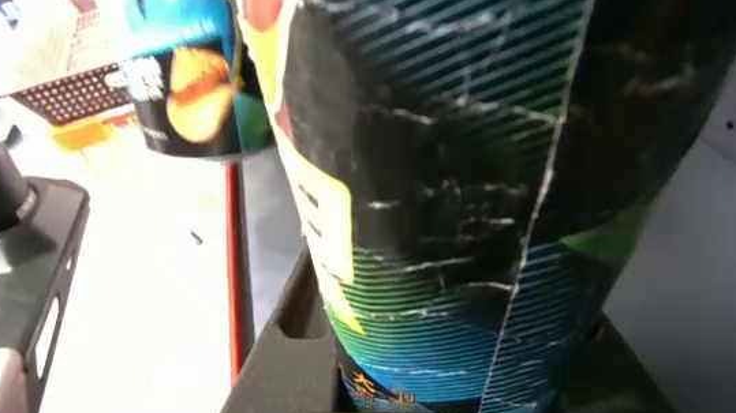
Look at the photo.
Query: Need the farther of the spot at (243, 333) and the spot at (23, 349) from the camera. Answer in a sentence.
Result: My answer is the spot at (23, 349).
Query: Which lies at a shorter distance from the camera: the spot at (698, 297) or the spot at (18, 246)? Answer in a sentence.
Result: The closer one is the spot at (698, 297).
Query: How far does the camera sit from the spot at (41, 64)? Round it. Tell me briefly.
Result: Estimated at 66 cm.
Query: how far away is the spot at (668, 367) from the camera in this shot
Round it. Tell me briefly.
Result: Looks like 19 cm.
Query: How far away does the spot at (262, 291) sit from the point where this was shot? Round it. Tell me briefly.
Result: 24 cm from the camera.
